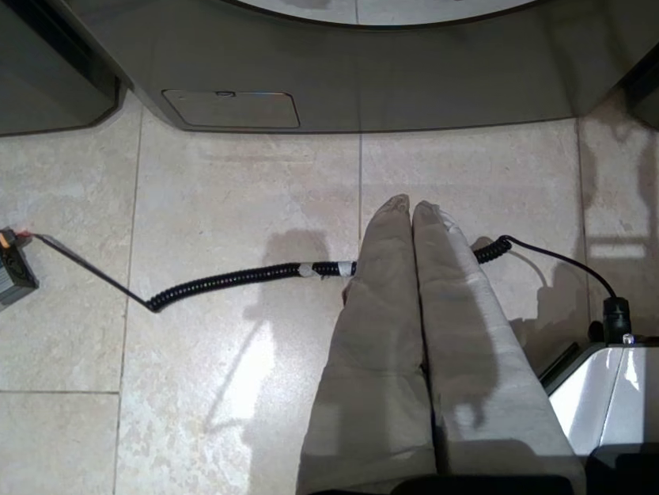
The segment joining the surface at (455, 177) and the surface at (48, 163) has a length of 60.3 centimeters.
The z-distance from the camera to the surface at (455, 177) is 76.7 centimeters.
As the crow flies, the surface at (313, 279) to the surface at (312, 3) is 39.7 centimeters.
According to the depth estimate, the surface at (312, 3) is 44.8 centimeters from the camera.
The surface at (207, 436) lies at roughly 72.2 centimeters from the camera.
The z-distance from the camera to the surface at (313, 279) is 75.2 centimeters.
